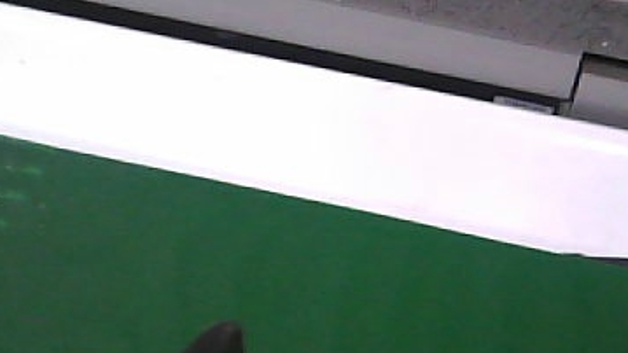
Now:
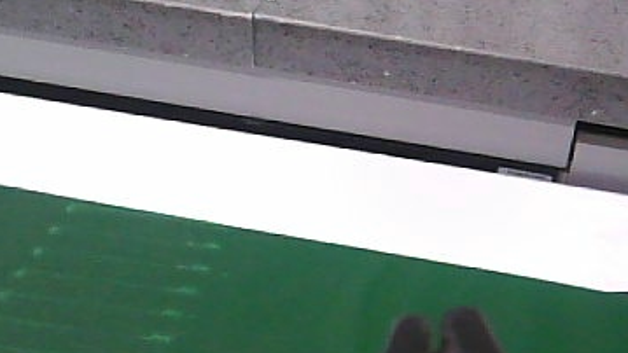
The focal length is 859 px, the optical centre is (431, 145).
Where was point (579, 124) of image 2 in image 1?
[587, 55]
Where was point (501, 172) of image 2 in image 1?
[497, 101]
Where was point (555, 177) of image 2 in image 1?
[556, 109]
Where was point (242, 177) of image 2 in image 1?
[212, 100]
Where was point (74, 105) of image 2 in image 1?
[26, 7]
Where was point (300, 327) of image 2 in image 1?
[264, 304]
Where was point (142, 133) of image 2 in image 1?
[102, 44]
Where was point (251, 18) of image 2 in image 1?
out of view
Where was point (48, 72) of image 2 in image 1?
out of view
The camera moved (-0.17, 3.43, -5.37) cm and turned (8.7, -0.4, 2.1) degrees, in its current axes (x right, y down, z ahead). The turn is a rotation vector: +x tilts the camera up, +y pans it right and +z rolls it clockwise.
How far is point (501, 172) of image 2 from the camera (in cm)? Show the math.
In image 1: (497, 101)
Lens distortion: small
Corrected for the turn = (497, 101) rotated by (-8.7, 0.4, -2.1) degrees = (504, 229)
Parallax in y = 229 - 172 = 57 px
Pixels from centre = 229 - 145 = 84 px
Depth = (focal length * move down - pixels from centre * move ahead) / parallax = (859 * 3.43 - 84 * (-5.37)) / 57 = (2946.37 - (-451.08)) / 57 = 3397.45 / 57 = 59.6 cm
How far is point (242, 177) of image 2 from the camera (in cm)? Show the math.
In image 1: (212, 100)
Lens distortion: small
Corrected for the turn = (212, 100) rotated by (-8.7, 0.4, -2.1) degrees = (218, 239)
Parallax in y = 239 - 177 = 62 px
Pixels from centre = 239 - 145 = 94 px
Depth = (focal length * move down - pixels from centre * move ahead) / parallax = (859 * 3.43 - 94 * (-5.37)) / 62 = (2946.37 - (-504.78)) / 62 = 3451.15 / 62 = 55.7 cm
